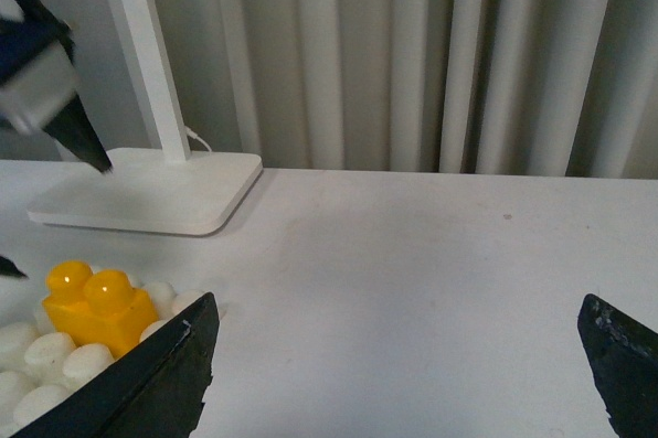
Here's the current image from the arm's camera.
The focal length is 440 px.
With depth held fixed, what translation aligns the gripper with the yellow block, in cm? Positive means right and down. -16.1, +11.3
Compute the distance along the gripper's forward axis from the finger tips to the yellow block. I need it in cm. 11.7
